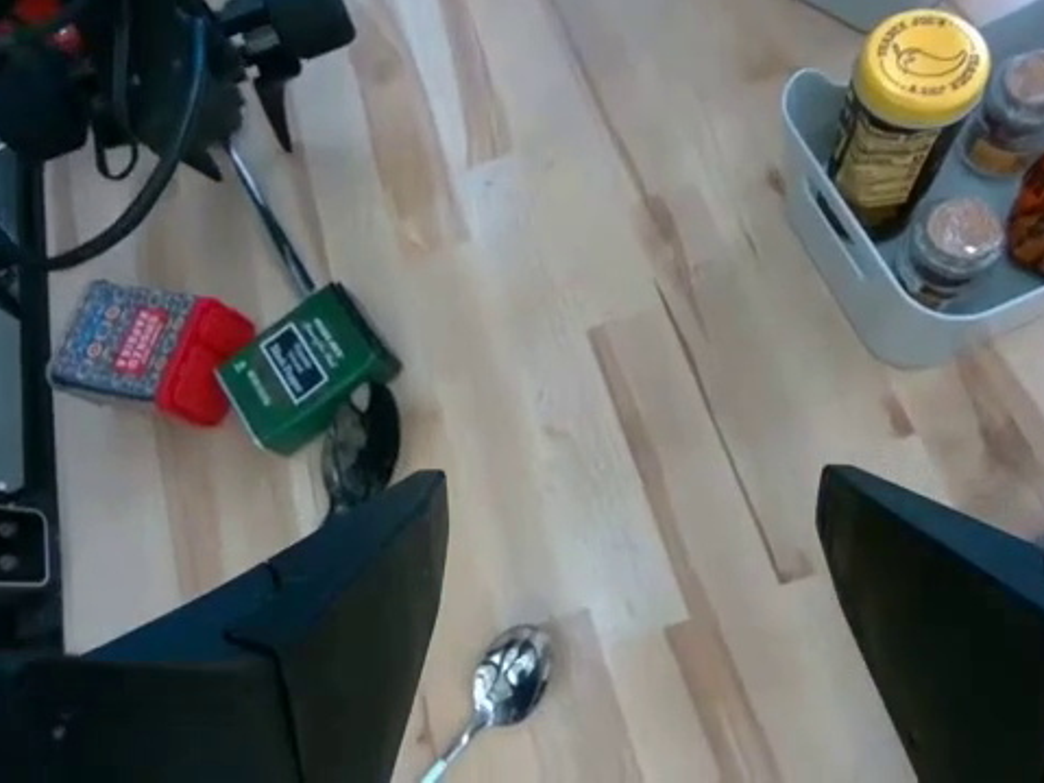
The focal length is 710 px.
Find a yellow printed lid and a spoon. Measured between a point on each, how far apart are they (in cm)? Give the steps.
Yellow printed lid: pixel (923, 64), depth ≈ 27.6 cm
Spoon: pixel (515, 664), depth ≈ 31.6 cm
Offset in the image plane ≈ 29.9 cm
Depth offset = 31.6 − 27.6 = 4.0 cm
Straight-line distance = √(offset in the image plane² + depth offset²) = √(29.9² + 4.0²) = 30.2 cm
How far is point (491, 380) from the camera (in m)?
0.383
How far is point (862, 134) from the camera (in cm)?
30.0
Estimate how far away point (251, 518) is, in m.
0.380
